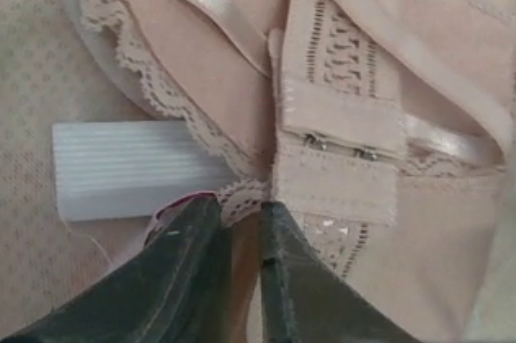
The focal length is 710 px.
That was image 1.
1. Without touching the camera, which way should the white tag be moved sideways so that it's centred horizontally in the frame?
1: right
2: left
1
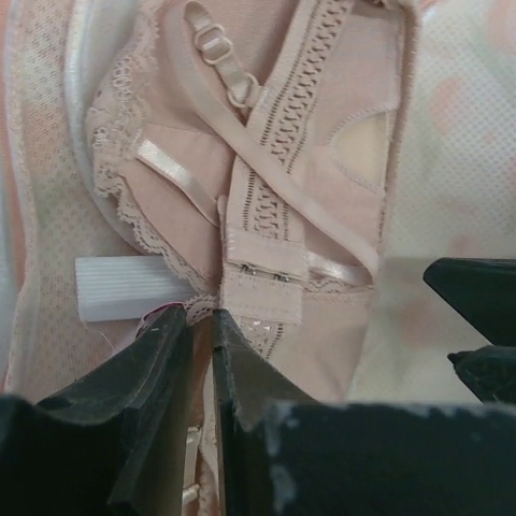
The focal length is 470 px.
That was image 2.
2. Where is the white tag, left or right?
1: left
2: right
1
